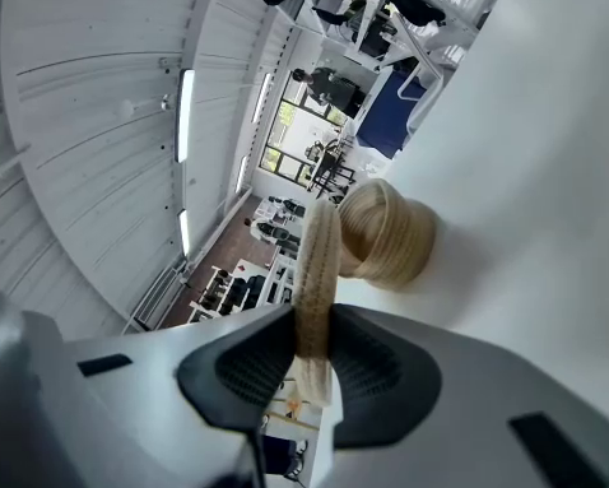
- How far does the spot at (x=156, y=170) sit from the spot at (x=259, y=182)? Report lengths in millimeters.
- 3000 millimeters
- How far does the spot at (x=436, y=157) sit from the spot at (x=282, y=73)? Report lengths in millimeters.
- 5245 millimeters
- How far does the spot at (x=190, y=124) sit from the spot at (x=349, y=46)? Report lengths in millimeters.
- 2564 millimeters
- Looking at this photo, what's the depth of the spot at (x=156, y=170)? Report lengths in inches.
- 89.0 inches
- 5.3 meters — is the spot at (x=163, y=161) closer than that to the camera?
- yes
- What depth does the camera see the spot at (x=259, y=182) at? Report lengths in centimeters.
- 504.5 centimeters
